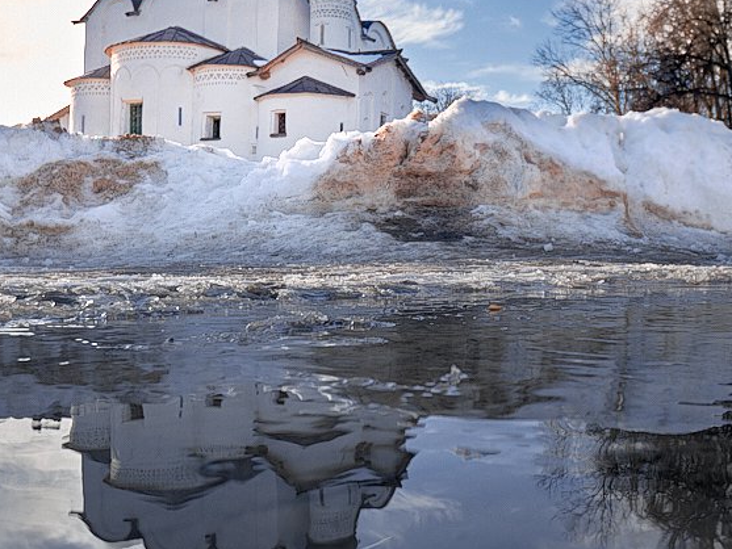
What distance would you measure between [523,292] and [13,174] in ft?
35.2

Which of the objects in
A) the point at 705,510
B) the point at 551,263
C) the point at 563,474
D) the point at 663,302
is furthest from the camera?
the point at 551,263

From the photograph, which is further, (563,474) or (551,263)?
(551,263)

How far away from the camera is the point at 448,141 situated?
39.7ft

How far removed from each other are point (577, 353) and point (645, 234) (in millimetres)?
9468

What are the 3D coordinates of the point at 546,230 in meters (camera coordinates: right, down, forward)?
(2.66, -0.65, 11.27)

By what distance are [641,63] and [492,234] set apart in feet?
43.4

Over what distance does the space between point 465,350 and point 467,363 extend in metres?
0.31

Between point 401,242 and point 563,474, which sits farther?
point 401,242

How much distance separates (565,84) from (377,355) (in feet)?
103

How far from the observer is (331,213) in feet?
38.5

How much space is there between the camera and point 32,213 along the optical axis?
12978mm

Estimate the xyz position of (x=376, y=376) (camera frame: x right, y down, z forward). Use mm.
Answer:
(41, 314, 2445)

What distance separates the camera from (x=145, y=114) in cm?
3307

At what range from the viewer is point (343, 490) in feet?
4.46

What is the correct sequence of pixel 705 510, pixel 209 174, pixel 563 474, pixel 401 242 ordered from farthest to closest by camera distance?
pixel 209 174 → pixel 401 242 → pixel 563 474 → pixel 705 510

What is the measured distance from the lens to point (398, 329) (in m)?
3.67

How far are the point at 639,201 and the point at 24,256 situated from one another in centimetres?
919

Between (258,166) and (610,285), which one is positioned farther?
(258,166)

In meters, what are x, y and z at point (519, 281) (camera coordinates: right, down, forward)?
(1.31, 0.06, 6.53)

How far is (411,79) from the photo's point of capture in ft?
123

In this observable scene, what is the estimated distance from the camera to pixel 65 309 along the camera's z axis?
184 inches

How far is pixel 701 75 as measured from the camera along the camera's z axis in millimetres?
20384
